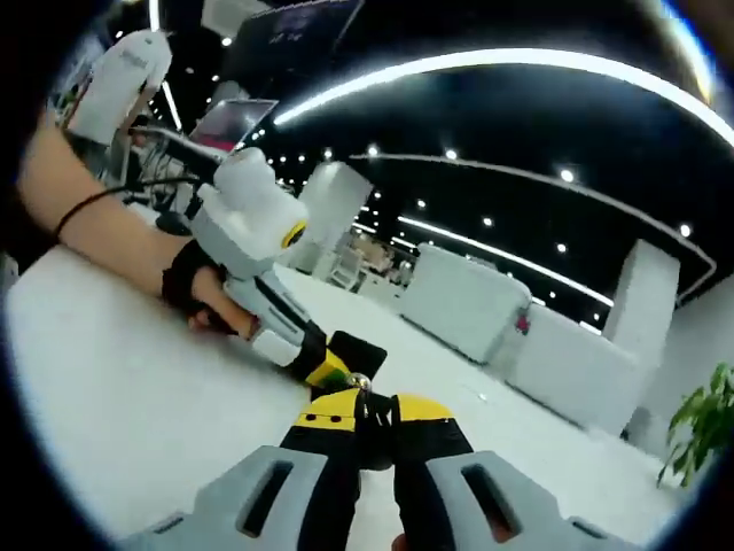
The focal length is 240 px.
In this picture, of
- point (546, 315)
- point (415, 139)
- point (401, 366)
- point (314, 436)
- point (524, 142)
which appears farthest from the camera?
point (415, 139)

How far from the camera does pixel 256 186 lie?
0.134 meters

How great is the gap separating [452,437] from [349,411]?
0.142 ft

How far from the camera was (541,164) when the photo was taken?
219.6 cm

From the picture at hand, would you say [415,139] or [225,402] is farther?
[415,139]

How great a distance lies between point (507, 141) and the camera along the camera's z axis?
7.338ft

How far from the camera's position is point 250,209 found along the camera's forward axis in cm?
13.5

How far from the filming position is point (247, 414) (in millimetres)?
111

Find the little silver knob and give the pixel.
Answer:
(364,386)

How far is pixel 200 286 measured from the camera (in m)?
0.132

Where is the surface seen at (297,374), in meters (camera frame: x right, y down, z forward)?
(-0.069, 0.084, 0.188)

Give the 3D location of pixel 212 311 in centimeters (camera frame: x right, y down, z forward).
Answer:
(-11.9, 2.5, 14.3)

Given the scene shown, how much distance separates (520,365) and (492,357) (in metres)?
0.179

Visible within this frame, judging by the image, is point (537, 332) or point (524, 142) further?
point (524, 142)

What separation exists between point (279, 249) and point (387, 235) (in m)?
4.901

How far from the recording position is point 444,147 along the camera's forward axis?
9.827 feet

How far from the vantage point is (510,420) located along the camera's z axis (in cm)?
31.3

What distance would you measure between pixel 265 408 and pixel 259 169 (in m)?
0.154
